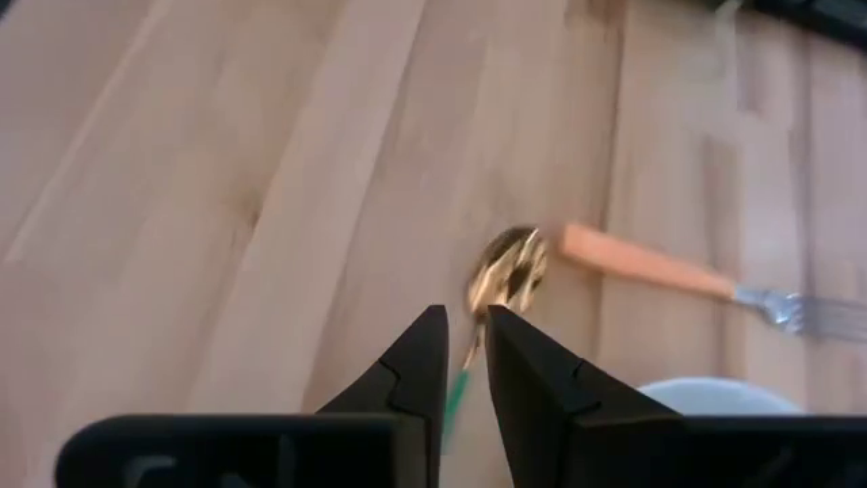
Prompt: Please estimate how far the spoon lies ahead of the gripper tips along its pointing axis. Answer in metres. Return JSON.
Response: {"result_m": 0.101}

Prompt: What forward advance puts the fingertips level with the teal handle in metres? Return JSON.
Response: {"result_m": 0.077}

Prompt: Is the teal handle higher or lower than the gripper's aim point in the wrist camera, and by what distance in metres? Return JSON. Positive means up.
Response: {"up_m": -0.080}

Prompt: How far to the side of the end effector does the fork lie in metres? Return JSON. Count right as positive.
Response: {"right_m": 0.221}

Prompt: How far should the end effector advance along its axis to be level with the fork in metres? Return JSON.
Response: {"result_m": 0.138}

